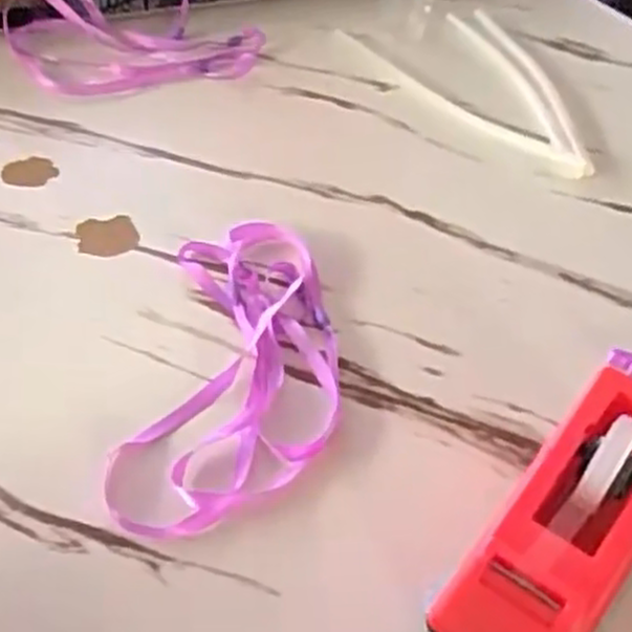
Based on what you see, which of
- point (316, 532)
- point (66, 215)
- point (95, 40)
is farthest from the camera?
point (95, 40)

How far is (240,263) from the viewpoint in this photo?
0.561m

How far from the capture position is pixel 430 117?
737 mm

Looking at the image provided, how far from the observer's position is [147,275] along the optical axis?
54.6 centimetres

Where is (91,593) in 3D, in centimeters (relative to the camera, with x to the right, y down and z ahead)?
(-10.4, 12.9, 37.4)

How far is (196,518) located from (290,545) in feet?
0.159

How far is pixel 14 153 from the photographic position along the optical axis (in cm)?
64.4

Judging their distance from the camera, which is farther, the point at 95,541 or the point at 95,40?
the point at 95,40

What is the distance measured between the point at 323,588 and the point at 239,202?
30.9 centimetres

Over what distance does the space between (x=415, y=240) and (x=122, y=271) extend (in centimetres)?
21.1

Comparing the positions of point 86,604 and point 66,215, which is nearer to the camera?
point 86,604

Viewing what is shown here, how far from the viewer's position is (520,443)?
47.3cm

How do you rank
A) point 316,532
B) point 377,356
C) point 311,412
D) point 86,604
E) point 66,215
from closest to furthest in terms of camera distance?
point 86,604 → point 316,532 → point 311,412 → point 377,356 → point 66,215

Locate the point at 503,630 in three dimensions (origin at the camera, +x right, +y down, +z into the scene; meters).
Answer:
(0.077, 0.130, 0.340)

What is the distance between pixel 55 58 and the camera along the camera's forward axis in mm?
755

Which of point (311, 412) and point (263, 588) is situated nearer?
point (263, 588)

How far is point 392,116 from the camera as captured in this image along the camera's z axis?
29.33 inches

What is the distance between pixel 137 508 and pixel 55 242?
0.238 metres

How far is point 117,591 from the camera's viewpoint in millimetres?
375

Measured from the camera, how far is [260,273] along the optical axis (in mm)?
557

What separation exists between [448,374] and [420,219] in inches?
6.31

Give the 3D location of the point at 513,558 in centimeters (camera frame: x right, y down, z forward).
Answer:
(7.9, 9.7, 33.1)

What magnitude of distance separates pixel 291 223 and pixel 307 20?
380 millimetres
